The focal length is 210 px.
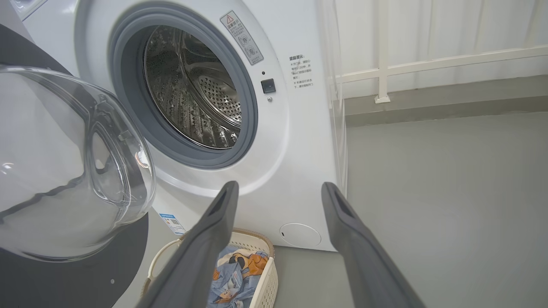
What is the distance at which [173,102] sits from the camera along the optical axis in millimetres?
579

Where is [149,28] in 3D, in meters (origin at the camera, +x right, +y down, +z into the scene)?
(-0.216, -0.221, 0.356)

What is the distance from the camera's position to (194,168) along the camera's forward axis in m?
0.498

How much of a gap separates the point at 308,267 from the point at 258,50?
1.646 ft

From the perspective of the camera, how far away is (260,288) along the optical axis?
14.01 inches

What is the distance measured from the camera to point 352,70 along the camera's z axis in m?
0.997

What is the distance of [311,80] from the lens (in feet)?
0.956

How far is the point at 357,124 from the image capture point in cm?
102.0

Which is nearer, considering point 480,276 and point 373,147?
point 480,276

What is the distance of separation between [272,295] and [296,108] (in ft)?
1.245

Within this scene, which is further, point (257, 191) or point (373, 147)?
point (373, 147)

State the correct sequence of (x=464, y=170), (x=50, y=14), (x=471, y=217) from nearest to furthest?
1. (x=50, y=14)
2. (x=471, y=217)
3. (x=464, y=170)

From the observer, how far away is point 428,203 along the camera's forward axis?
581 mm

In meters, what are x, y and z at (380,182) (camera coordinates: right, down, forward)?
(0.367, 0.097, 0.700)

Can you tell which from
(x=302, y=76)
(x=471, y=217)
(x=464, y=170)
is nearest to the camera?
(x=302, y=76)

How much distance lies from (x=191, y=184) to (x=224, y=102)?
0.986 ft

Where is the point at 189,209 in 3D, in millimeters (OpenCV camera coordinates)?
(-233, 156, 583)

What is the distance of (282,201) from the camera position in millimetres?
456

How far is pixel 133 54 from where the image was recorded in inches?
15.97

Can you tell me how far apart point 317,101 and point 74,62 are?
49.2 cm

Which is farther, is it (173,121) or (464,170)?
(464,170)

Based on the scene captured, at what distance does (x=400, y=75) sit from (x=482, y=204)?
712 millimetres

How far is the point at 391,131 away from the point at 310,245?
2.254 ft
